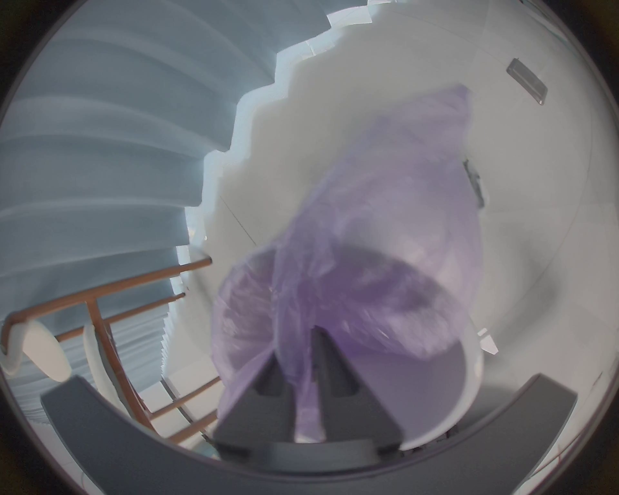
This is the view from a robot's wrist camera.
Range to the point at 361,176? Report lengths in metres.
The depth is 0.266 m.

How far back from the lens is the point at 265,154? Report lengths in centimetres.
It's roughly 38.5 cm from the lens.

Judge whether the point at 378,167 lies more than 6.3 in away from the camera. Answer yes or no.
yes

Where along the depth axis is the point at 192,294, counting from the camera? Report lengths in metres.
Approximately 0.617 m.

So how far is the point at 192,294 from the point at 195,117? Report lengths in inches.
Close to 25.7 in.

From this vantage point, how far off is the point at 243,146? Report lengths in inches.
Depth: 16.4 in.

